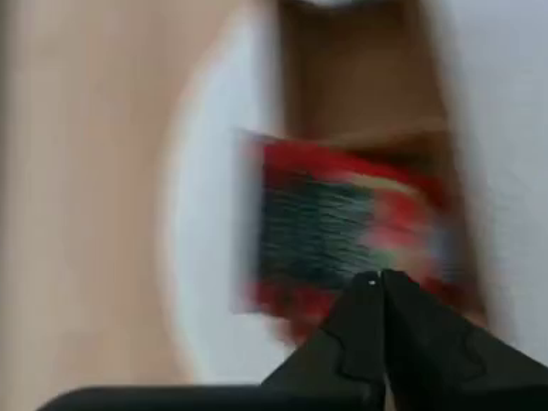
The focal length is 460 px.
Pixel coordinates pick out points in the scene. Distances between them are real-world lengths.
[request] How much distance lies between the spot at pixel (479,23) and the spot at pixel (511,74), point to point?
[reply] 0.032 meters.
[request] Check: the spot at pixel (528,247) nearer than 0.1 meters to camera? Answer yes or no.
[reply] No.
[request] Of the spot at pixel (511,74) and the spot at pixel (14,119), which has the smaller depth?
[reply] The spot at pixel (511,74).
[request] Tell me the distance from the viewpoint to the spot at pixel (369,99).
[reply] 0.228 meters.
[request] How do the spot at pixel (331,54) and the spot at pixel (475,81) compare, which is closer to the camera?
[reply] The spot at pixel (475,81).
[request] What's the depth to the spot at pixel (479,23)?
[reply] 0.210 meters.
